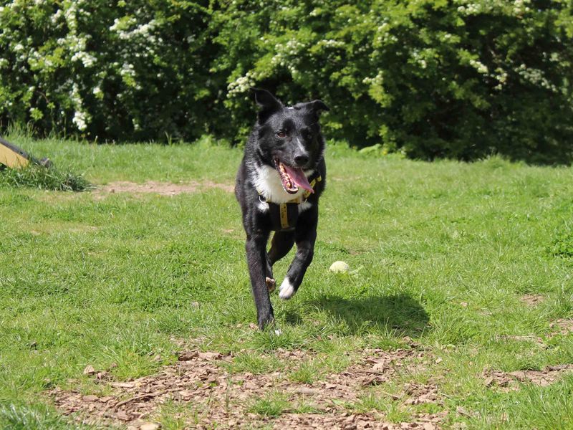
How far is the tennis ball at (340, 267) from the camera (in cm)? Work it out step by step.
Edges: (329, 268), (349, 267)
Actual span ~ 17.9 cm
Span in pixels = sqrt((349 - 329)**2 + (268 - 267)**2) = 20 px
Focal length ~ 690 px
Depth = focal length * actual span / span in pixels = 690 * 17.9 / 20 = 617.5 cm
